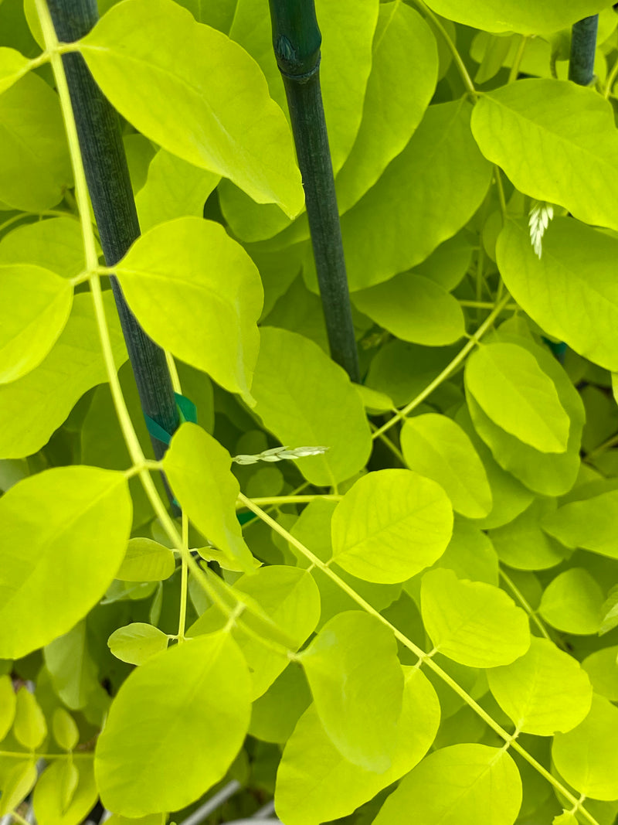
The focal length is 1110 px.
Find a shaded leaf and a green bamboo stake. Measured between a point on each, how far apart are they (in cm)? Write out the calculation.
Shaded leaf: pixel (174, 727), depth ≈ 24.4 cm
Green bamboo stake: pixel (583, 50), depth ≈ 36.0 cm
Difference in the image plane ≈ 22.1 cm
Depth difference = 36.0 − 24.4 = 11.6 cm
Straight-line distance = √(difference in the image plane² + depth difference²) = √(22.1² + 11.6²) = 25.0 cm
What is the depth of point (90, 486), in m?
0.245
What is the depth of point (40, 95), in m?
0.333
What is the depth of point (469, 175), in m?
0.366
